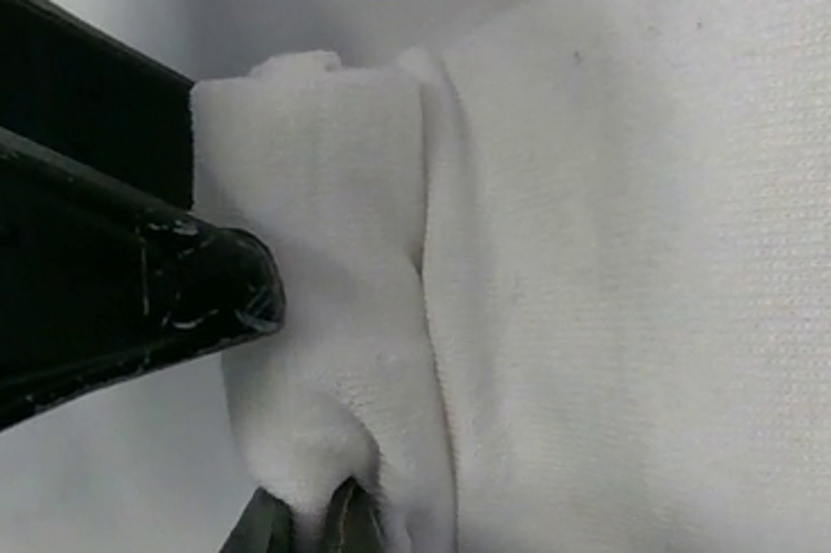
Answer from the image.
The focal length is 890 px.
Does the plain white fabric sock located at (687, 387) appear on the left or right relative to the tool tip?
Right.

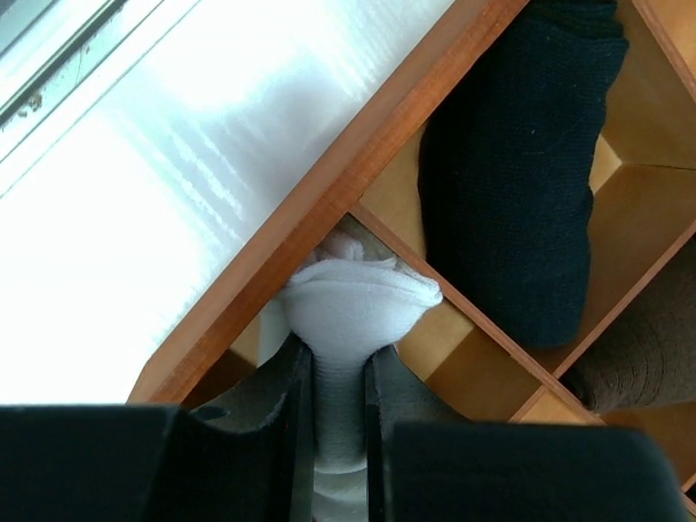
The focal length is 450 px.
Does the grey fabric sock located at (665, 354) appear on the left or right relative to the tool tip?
Right.

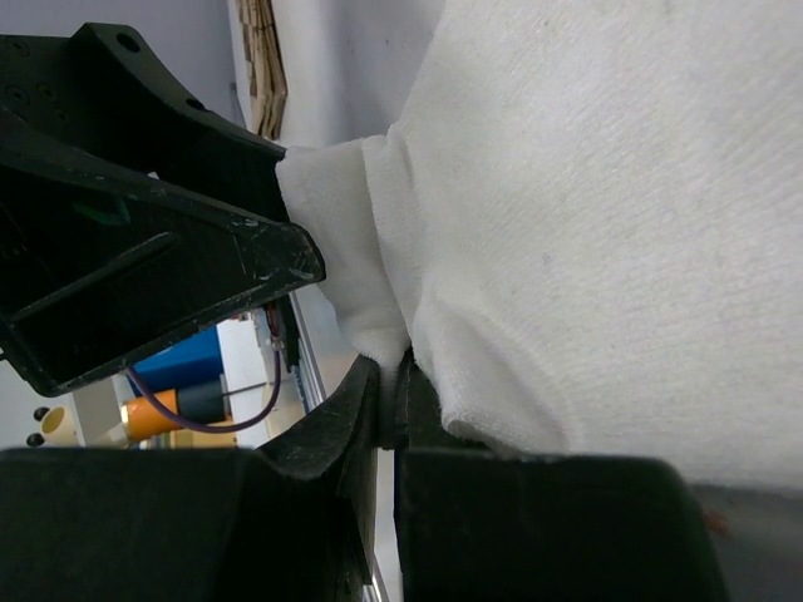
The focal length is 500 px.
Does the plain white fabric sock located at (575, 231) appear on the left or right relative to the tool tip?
Right.

